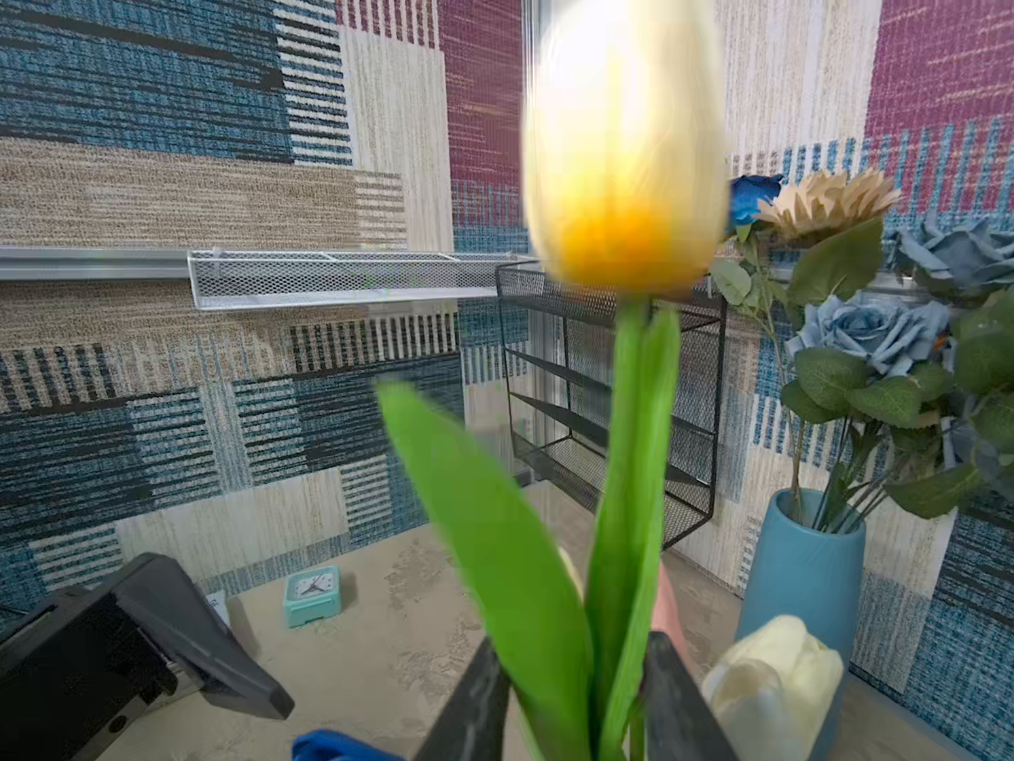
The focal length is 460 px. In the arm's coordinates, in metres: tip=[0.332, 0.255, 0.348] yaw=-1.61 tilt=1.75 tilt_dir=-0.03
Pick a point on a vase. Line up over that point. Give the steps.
Vase: pixel (807, 564)
Where the gripper would land: (571, 664)
Gap right in the picture ≈ 0.184 m
Gap up in the picture ≈ 0.228 m
Picture right, in the arm's axes = (cos(yaw), sin(yaw)) = (cos(-1.61), sin(-1.61)) = (-0.039, -0.999)
Picture up, in the arm's axes = (-sin(yaw), cos(yaw)) = (0.999, -0.039)
Move = gap right × picture right + gap up × picture up = 0.184 × (-0.039, -0.999) + 0.228 × (0.999, -0.039) = (0.221, -0.193) m
New position = tip + move = (0.332, 0.255) + (0.221, -0.193) = (0.553, 0.062) m
Length of the move = √(0.221² + (-0.193)²) = 0.293 m
Already lined up (within 0.02 m)? 0.293 ≥ 0.02, so no
